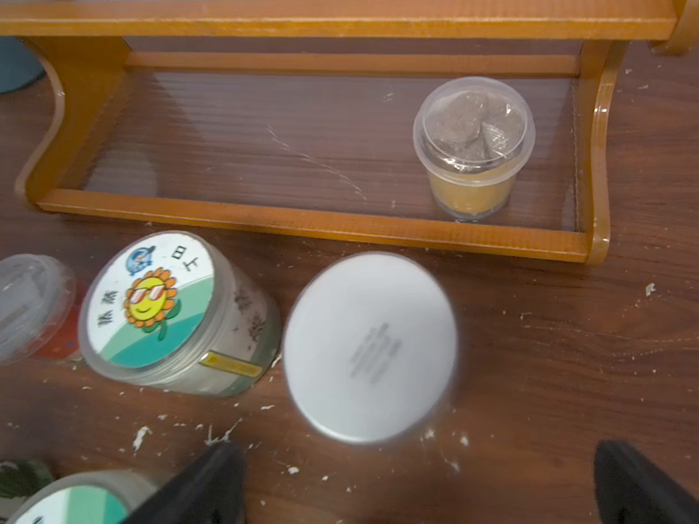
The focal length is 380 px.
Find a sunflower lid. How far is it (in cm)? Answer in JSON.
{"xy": [144, 309], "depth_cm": 22.1}
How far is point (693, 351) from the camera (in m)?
0.264
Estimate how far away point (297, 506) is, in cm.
24.6
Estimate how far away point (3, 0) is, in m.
0.249
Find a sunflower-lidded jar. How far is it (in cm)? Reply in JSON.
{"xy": [179, 324], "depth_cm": 21.4}
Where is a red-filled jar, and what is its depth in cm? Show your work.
Location: (16, 312)
Edges: (18, 254), (18, 359)
Span in pixels = 359 - 254 = 105 px
Real span: about 7.1 cm
Distance = focal length * real span / span in pixels = 380 * 7.1 / 105 = 25.7 cm
